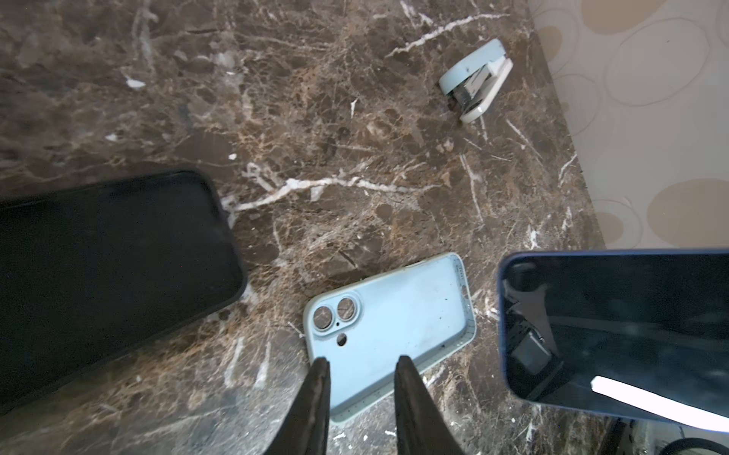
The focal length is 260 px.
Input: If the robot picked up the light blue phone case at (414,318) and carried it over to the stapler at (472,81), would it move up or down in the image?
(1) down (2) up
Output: (2) up
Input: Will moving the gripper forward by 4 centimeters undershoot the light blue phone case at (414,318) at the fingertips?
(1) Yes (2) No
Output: (1) Yes
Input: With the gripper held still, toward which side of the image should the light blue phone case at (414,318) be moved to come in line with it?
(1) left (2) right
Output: (1) left
